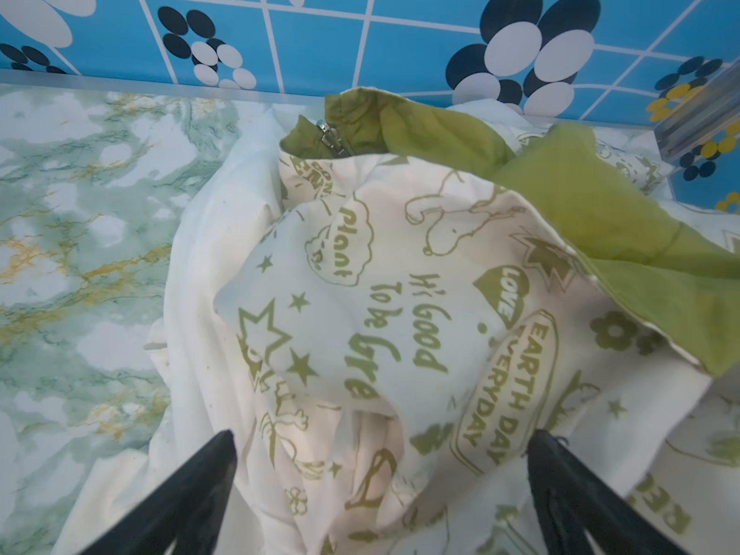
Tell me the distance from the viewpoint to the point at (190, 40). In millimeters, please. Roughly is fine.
309 mm or so.
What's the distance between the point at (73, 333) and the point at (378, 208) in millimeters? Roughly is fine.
Best guess: 287 mm.
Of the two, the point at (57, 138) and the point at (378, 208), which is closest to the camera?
Pretty sure it's the point at (378, 208).
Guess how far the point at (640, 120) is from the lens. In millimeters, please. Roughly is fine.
Roughly 374 mm from the viewpoint.
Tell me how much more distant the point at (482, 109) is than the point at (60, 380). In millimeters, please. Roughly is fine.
The gap is 54 mm.
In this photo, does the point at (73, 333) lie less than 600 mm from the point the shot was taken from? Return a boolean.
True
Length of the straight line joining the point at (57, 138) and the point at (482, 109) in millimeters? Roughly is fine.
About 416 mm.
